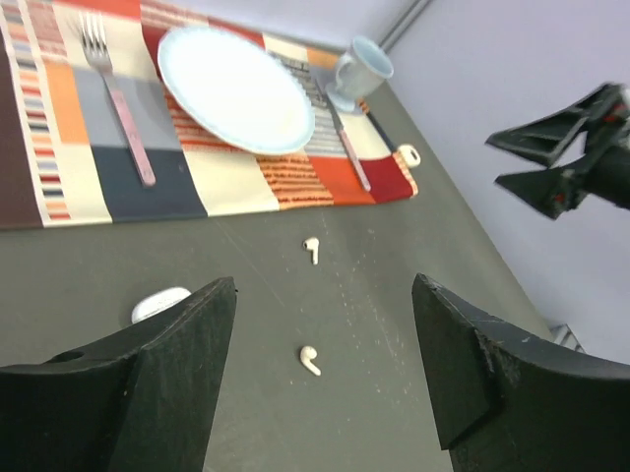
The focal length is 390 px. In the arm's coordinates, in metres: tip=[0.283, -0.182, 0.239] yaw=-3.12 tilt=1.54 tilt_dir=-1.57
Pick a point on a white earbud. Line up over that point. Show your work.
White earbud: pixel (307, 354)
Spot straight below the gripper: (167, 409)
Error right in the picture ≈ 0.120 m
Error up in the picture ≈ 0.067 m
Picture right, in the arm's axes = (cos(yaw), sin(yaw)) = (cos(-3.12), sin(-3.12)) = (-1.000, -0.022)
Picture up, in the arm's axes = (-sin(yaw), cos(yaw)) = (0.022, -1.000)
Move = error right × picture right + error up × picture up = 0.120 × (-1.000, -0.022) + 0.067 × (0.022, -1.000) = (-0.119, -0.070) m
Goal = tip + move = (0.283, -0.182) + (-0.119, -0.070) = (0.164, -0.252) m
Length of the move = √((-0.119)² + (-0.070)²) = 0.138 m
Lined up to begin with (within 0.02 m)? 0.138 ≥ 0.02, so no
